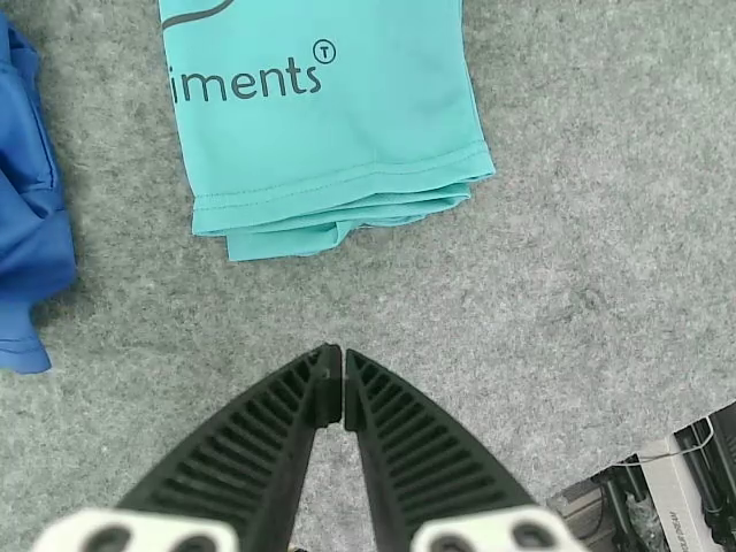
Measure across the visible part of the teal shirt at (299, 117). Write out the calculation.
Actual size ≈ 14.6 cm
Endpoints: (180, 136), (473, 90)
Size in the image = √((473 - 180)² + (136 - 90)²) = 297 px
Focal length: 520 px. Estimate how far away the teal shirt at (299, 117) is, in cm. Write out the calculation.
Distance = focal length · actual size / size in the image = 520 · 14.6 / 297 = 25.6 cm
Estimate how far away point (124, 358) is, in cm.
26.5
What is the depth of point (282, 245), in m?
0.259
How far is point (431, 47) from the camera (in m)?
0.261
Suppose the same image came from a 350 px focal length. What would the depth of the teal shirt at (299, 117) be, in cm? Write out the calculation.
Distance = focal length · actual size / size in the image = 350 · 14.6 / 297 = 17.2 cm
